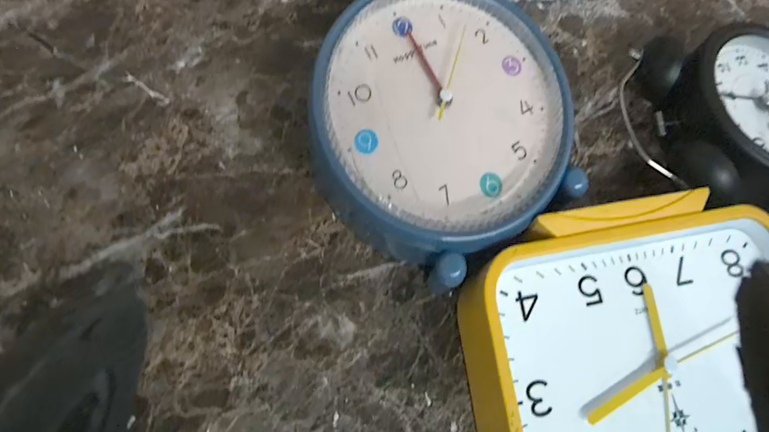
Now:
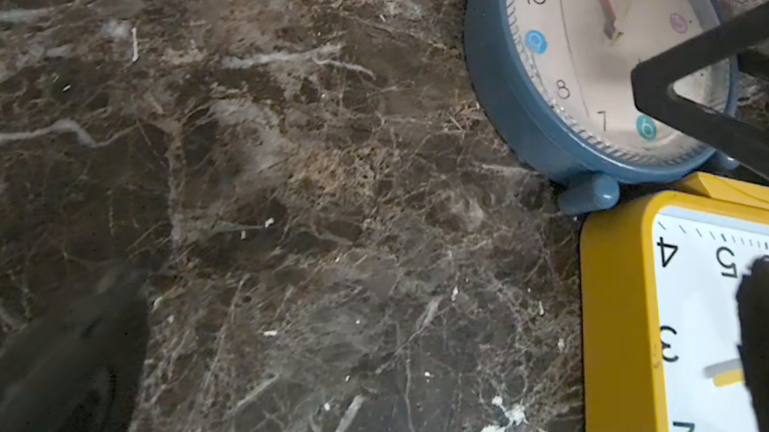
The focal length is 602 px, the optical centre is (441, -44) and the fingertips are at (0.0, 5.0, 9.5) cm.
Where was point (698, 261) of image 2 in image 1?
[562, 300]
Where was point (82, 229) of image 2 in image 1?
out of view
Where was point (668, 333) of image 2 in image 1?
[539, 387]
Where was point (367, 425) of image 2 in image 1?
out of view
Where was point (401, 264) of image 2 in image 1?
[275, 411]
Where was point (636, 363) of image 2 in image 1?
out of view
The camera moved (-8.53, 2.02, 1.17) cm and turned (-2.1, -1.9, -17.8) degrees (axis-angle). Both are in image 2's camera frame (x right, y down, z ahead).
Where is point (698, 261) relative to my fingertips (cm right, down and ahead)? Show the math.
In image 1: (562, 300)
Lens distortion: small
Without the rotation = (562, 300) rotated by (2.1, 1.9, 17.8) degrees = (474, 296)
Shift in x = 474 - 698 = -224 px
Pixels from centre = 474 - 441 = 33 px
Depth = (focal length * move right - pixels from centre * move ahead) / shift = (602 * (-8.53) - 33 * 1.17) / (-224) = (-5135.06 - 38.61) / (-224) = -5173.67 / (-224) = 23.1 cm
Right of the camera ~ 9.9 cm
Down from the camera ~ 11.0 cm
Offset = (right, down, depth) - fingertips = (9.9, 11.0, 23.1) - (0.0, 5.0, 9.5) = (9.9, 6.0, 13.6) cm
Between the fingers? no
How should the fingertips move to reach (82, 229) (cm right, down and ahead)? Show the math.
In image 1: out of view, so can't triangulate
Depth by eye ~ 19.5 cm
Right of the camera ~ -11.6 cm
Down from the camera ~ 8.3 cm
Offset = (right, down, depth) - fingertips = (-11.6, 8.3, 19.5) - (0.0, 5.0, 9.5) = (-11.6, 3.3, 10.0) cm
Between the fingers? no
